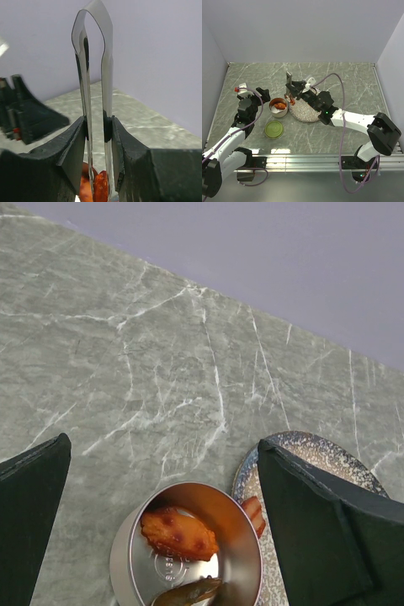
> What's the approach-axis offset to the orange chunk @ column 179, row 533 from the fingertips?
1.8 cm
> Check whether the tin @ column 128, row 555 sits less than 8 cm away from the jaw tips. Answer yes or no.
no
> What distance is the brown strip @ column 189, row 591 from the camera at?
27.8 cm
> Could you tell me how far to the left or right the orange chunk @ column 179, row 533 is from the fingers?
right by 0.9 cm
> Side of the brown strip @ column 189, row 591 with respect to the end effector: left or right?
right
